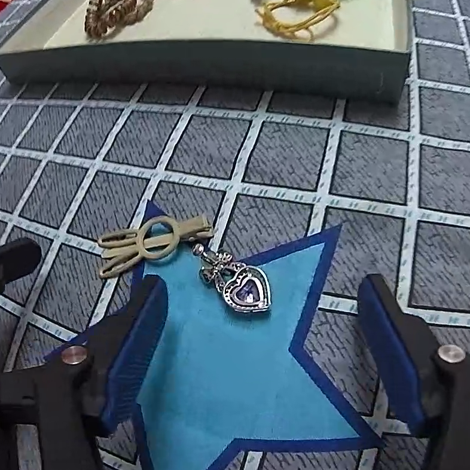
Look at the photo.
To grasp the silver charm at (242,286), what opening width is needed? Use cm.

1.5cm

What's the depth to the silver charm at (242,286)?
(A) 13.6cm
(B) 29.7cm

(A) 13.6cm

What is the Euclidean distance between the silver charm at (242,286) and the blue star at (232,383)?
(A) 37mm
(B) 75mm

(A) 37mm

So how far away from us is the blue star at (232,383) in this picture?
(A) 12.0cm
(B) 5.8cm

(A) 12.0cm

